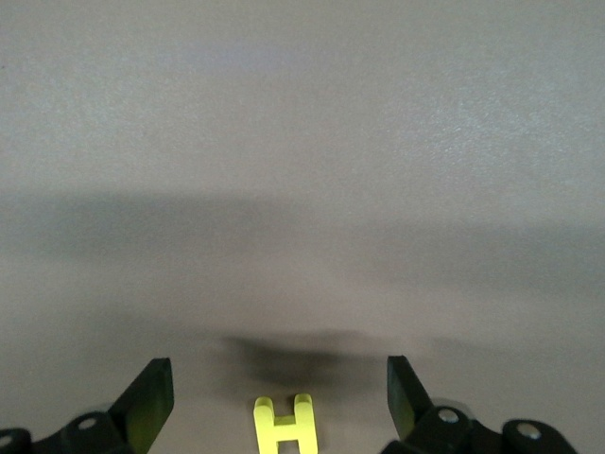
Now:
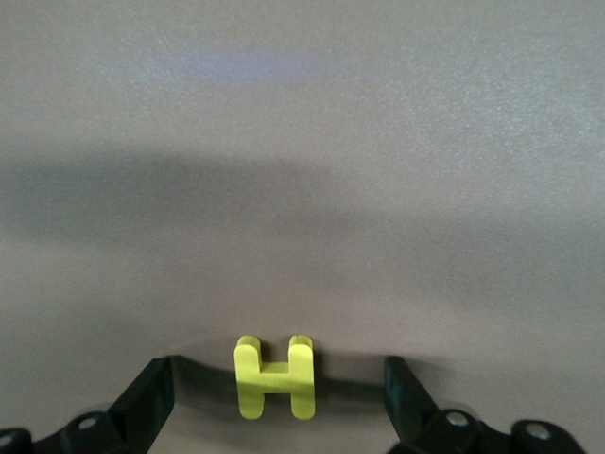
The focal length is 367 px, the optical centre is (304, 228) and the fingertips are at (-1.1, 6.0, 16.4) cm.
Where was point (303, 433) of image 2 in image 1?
out of view
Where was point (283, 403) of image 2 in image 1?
[292, 447]
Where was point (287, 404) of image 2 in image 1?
[296, 448]
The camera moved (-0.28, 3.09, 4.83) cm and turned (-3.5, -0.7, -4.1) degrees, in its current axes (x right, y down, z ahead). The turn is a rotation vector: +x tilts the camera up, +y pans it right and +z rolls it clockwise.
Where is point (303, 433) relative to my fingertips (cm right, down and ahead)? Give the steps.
Match in image 1: out of view, so can't triangulate
Depth ≈ 14.9 cm
Right of the camera = (x − centre x) × depth ÷ focal length = (303 − 304) × 14.9 ÷ 367 = 0.0 cm
Down from the camera = (y − centre y) × depth ÷ focal length = (433 − 228) × 14.9 ÷ 367 = 8.3 cm
From the fingertips = (right, down, depth) − fingertips = (0.0, 8.3, 14.9) − (-1.1, 6.0, 16.4) = (1.1, 2.3, -1.5) cm
Would the fingertips close on that exact spot? no
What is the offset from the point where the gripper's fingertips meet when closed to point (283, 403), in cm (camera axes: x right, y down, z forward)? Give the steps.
Match in image 1: (292, 447)
Lens distortion: small, but there's too little parallax to triangulate reliably
Depth ≈ 14.7 cm
Right of the camera = (x − centre x) × depth ÷ focal length = (283 − 304) × 14.7 ÷ 367 = -0.8 cm
Down from the camera = (y − centre y) × depth ÷ focal length = (403 − 228) × 14.7 ÷ 367 = 7.0 cm
From the fingertips = (right, down, depth) − fingertips = (-0.8, 7.0, 14.7) − (-1.1, 6.0, 16.4) = (0.3, 1.0, -1.7) cm
Would the fingertips close on that exact spot? yes
